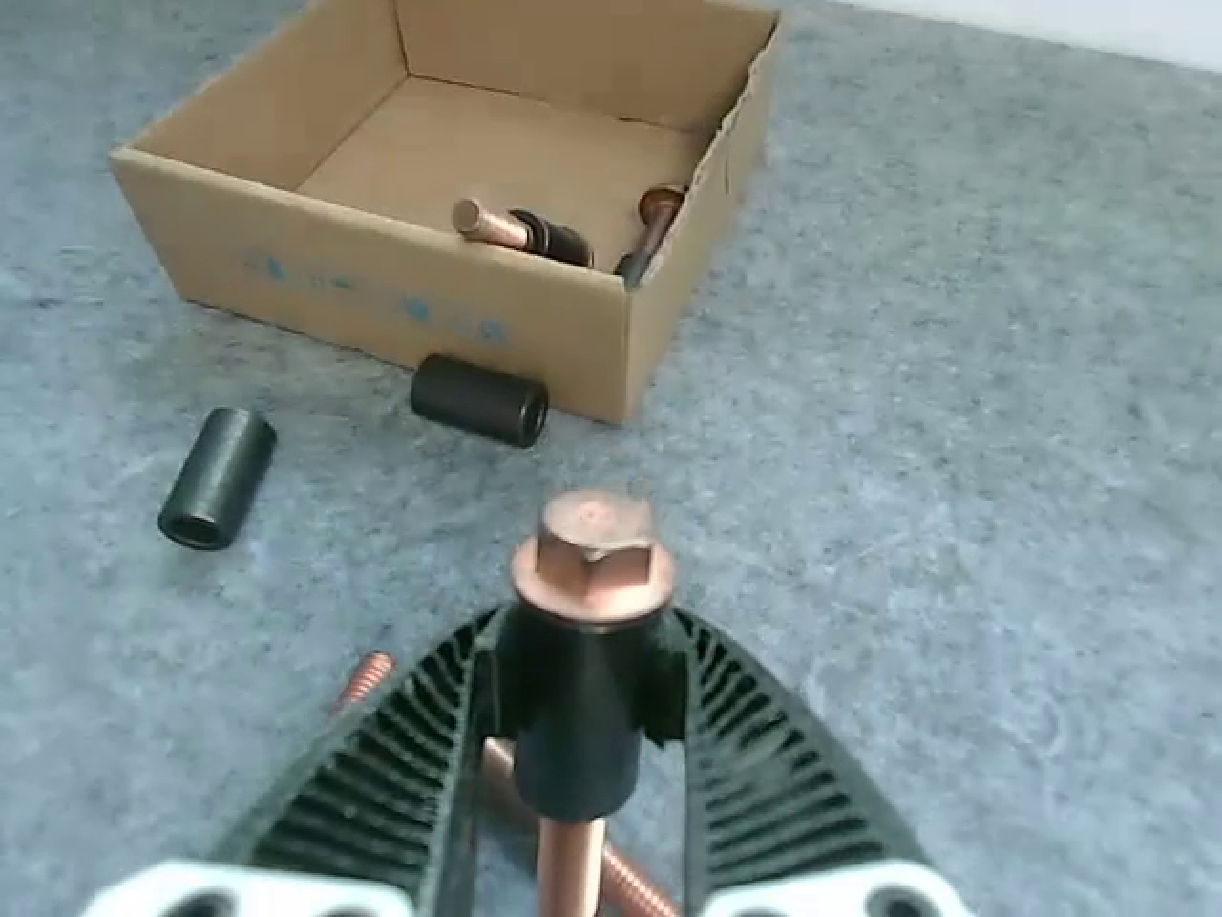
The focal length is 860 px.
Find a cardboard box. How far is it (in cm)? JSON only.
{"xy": [384, 287], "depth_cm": 23.0}
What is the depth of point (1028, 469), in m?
0.233
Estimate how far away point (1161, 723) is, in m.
0.190
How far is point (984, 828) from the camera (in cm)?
17.7
